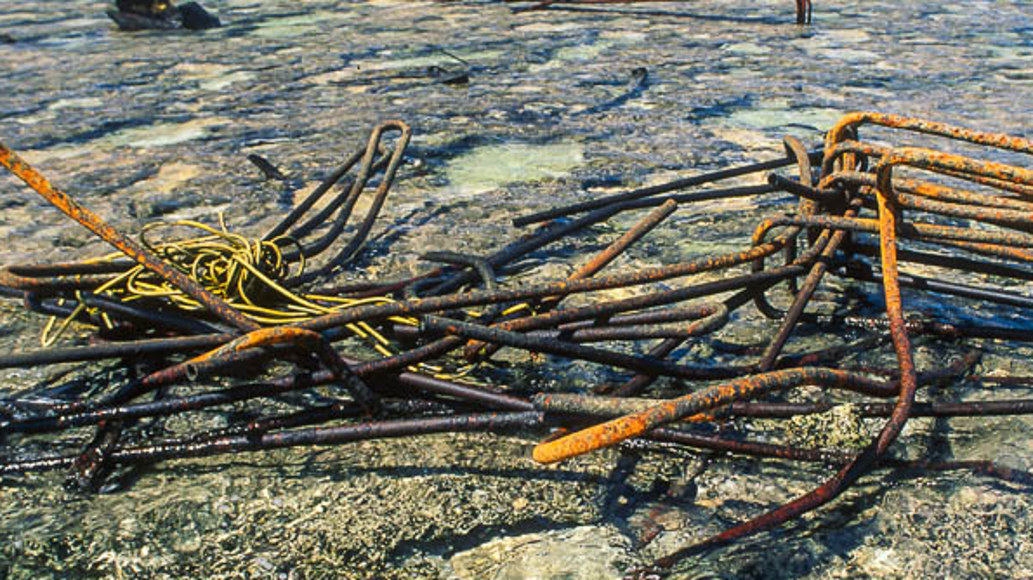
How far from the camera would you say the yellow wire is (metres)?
1.93 m
